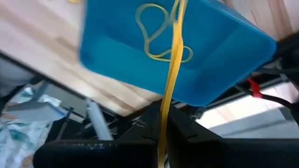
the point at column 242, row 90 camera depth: 24.4 cm
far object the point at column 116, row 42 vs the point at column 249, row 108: the point at column 249, row 108
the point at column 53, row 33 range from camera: 23.5 cm
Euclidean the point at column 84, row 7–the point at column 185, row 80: 17.9 cm
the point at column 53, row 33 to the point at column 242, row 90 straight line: 31.3 cm
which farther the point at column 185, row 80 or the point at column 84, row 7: the point at column 185, row 80
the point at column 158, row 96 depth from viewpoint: 32.5 cm
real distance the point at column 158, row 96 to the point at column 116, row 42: 14.8 cm
